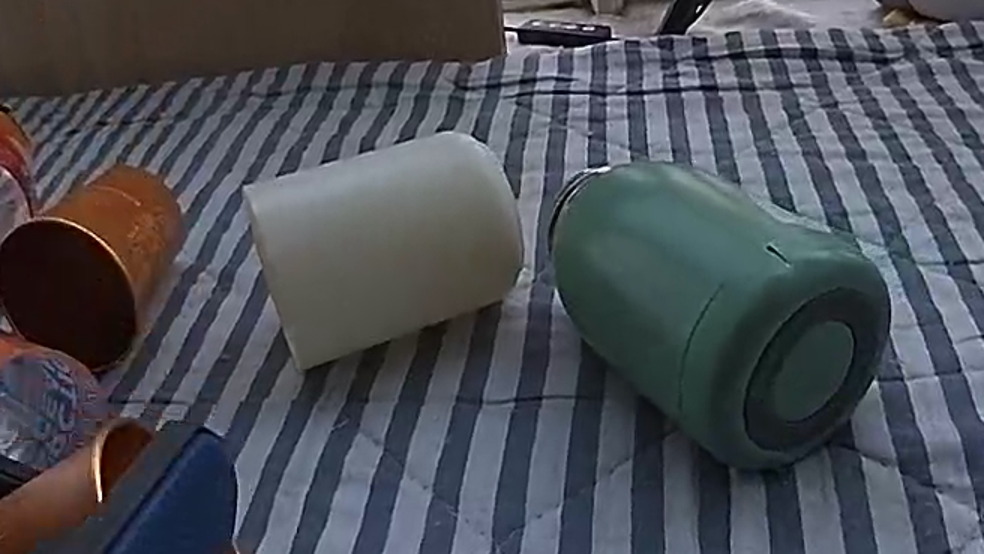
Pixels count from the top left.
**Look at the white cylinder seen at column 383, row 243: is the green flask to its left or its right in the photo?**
right

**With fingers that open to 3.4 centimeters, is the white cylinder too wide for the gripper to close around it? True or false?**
true

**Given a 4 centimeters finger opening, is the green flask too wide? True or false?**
true

